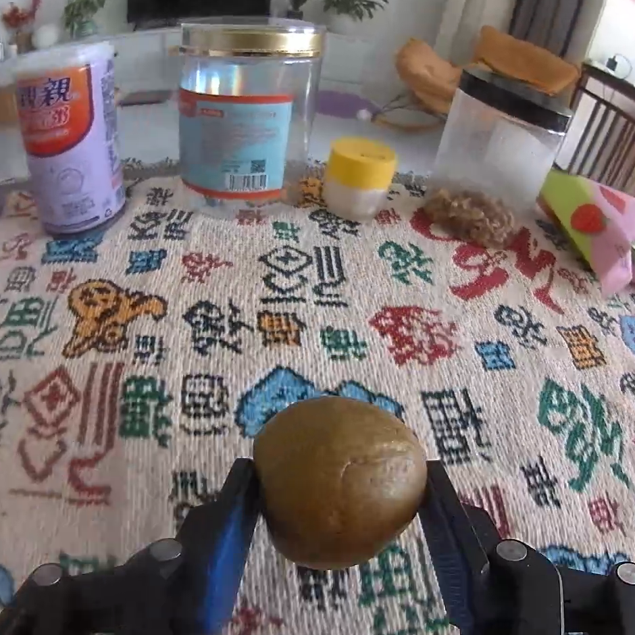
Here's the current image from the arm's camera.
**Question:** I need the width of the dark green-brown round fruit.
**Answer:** 42 mm

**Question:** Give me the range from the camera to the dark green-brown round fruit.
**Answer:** 93 mm

